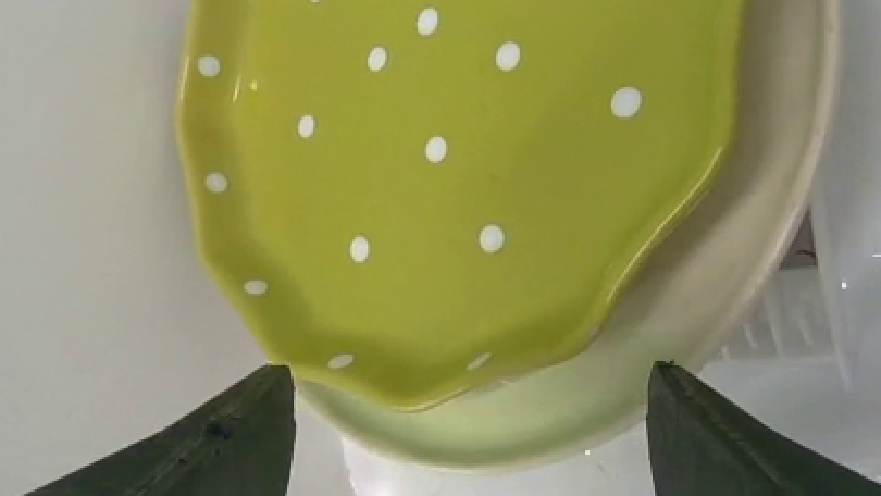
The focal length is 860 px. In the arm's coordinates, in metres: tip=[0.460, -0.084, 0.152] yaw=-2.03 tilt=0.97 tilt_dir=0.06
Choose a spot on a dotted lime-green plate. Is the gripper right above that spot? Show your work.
Dotted lime-green plate: at (460, 70)
Where the gripper would land: (630, 341)
Gap right in the picture ≈ -0.054 m
Gap up in the picture ≈ 0.068 m
Picture right, in the arm's axes = (cos(yaw), sin(yaw)) = (cos(-2.03), sin(-2.03)) = (-0.443, -0.896)
Picture up, in the arm's axes = (-sin(yaw), cos(yaw)) = (0.896, -0.443)
Move = gap right × picture right + gap up × picture up = -0.054 × (-0.443, -0.896) + 0.068 × (0.896, -0.443) = (0.085, 0.018) m
New position = tip + move = (0.460, -0.084) + (0.085, 0.018) = (0.545, -0.066) m
Length of the move = √(0.085² + 0.018²) = 0.087 m
Lined up (within 0.02 m)? 0.087 ≥ 0.02, so no
